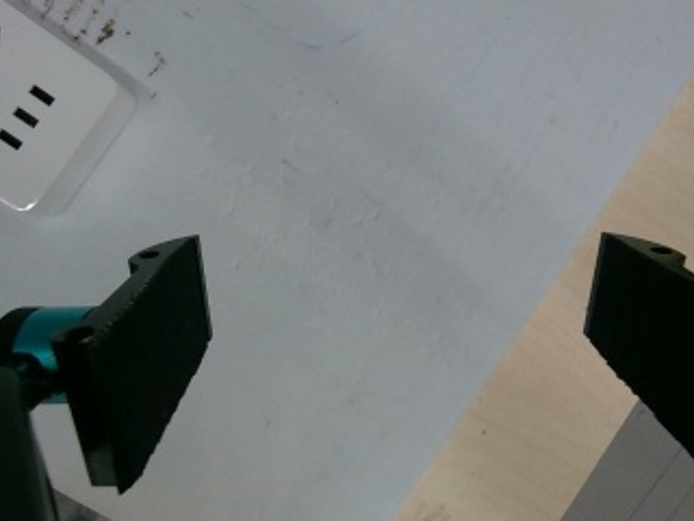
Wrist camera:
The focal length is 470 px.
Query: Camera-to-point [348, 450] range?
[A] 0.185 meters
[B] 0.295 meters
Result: [B]
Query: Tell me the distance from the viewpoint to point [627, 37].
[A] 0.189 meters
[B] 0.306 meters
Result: [B]
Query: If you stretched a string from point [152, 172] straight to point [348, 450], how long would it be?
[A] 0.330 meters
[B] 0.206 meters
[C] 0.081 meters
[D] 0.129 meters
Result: [B]
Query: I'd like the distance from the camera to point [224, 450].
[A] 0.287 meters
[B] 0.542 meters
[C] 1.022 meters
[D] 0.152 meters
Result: [A]
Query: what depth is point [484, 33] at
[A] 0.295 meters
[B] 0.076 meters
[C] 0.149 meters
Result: [A]
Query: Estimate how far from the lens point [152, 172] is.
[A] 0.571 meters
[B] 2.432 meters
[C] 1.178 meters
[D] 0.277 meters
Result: [D]
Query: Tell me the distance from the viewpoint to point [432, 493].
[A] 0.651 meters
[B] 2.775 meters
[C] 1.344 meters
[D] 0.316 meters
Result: [D]
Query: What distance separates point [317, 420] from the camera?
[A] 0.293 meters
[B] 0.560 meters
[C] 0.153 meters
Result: [A]
